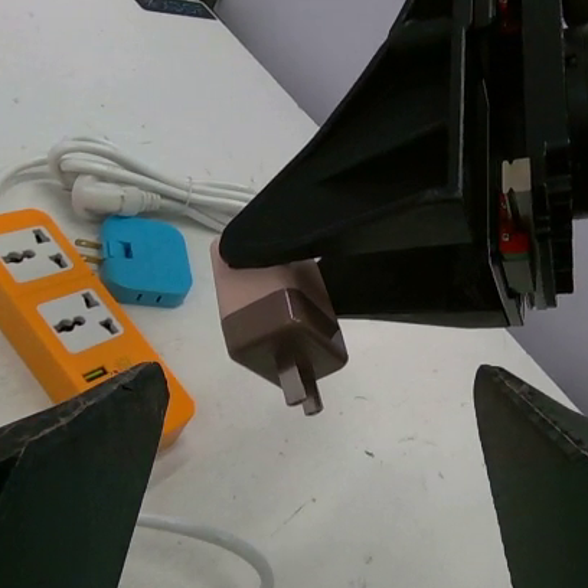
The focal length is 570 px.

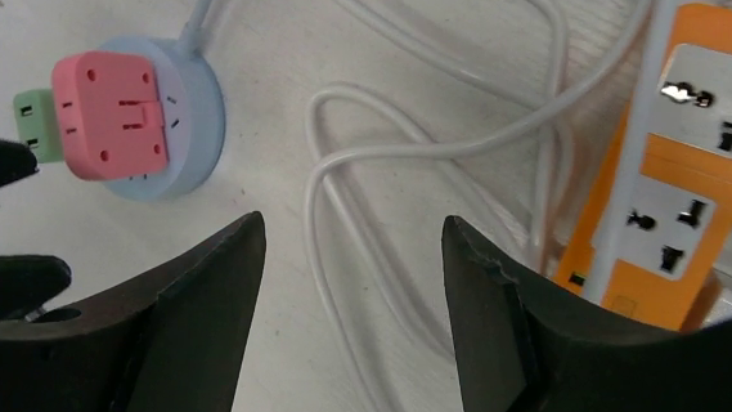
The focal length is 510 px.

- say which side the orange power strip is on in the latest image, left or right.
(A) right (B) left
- (A) right
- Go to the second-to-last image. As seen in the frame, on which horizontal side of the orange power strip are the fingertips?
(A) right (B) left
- (A) right
